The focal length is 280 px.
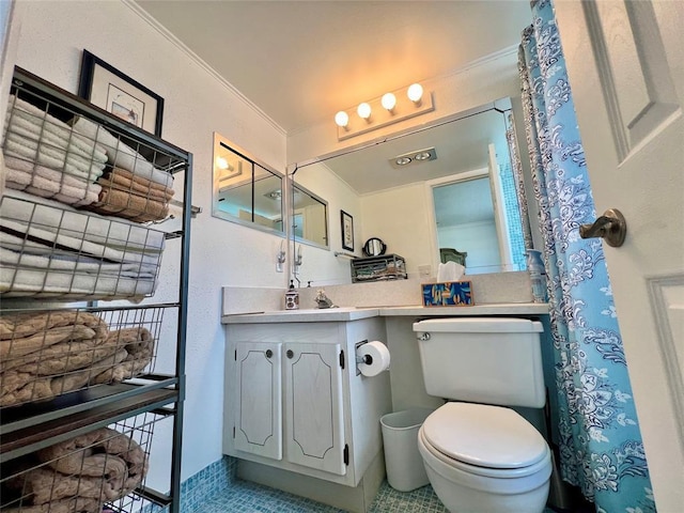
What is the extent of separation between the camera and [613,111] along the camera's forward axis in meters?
0.46

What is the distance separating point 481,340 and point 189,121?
175 cm

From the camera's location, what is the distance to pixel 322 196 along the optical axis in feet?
6.86

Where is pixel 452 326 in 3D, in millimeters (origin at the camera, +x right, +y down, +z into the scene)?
(495, 313, 1261)

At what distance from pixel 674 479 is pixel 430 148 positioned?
1.73 metres

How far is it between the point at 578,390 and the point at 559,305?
31 centimetres

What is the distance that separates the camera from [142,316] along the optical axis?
105 centimetres

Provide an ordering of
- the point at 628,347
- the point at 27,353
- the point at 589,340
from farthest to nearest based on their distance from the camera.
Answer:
the point at 589,340, the point at 27,353, the point at 628,347

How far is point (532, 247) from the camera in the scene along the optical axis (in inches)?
56.2

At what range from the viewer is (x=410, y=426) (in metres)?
1.38

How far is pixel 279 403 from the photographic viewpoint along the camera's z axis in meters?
1.25

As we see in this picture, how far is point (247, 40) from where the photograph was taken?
56.7 inches

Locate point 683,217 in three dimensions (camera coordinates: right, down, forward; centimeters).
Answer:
(41, -5, 34)

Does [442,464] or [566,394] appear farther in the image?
[566,394]

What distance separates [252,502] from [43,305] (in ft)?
3.80

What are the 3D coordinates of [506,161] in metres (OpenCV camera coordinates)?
(0.91, -0.53, 1.57)

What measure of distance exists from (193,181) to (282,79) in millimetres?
839

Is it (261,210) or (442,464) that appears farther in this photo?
(261,210)

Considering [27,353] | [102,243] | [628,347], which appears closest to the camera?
[628,347]

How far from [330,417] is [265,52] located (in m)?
1.82

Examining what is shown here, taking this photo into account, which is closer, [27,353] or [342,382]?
[27,353]

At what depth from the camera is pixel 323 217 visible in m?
2.08

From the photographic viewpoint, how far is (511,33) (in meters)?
1.49
